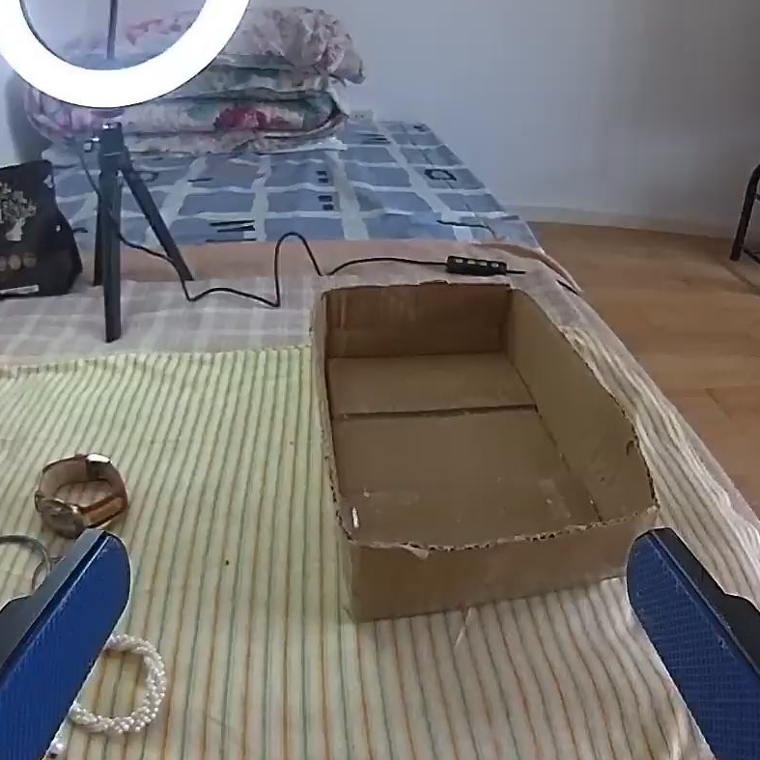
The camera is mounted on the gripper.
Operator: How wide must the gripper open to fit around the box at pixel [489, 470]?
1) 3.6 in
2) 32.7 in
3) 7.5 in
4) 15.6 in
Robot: 3
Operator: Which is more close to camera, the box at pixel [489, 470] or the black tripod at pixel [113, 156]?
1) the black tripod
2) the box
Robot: 2
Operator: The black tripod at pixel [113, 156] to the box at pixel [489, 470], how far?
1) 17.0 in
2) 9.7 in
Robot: 1
